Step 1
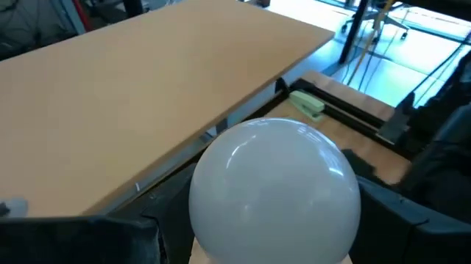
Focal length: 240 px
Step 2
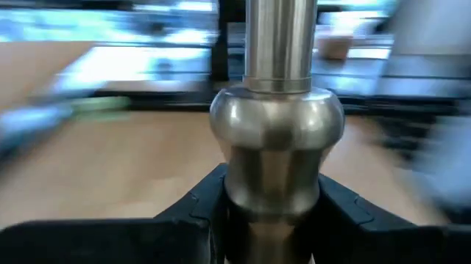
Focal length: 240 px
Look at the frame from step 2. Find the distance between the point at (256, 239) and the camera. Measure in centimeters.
7.5

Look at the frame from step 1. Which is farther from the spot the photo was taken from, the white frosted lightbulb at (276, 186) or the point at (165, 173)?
point at (165, 173)

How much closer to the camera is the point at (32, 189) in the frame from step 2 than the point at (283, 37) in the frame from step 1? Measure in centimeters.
46.6

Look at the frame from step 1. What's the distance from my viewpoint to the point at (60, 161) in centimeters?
53.1

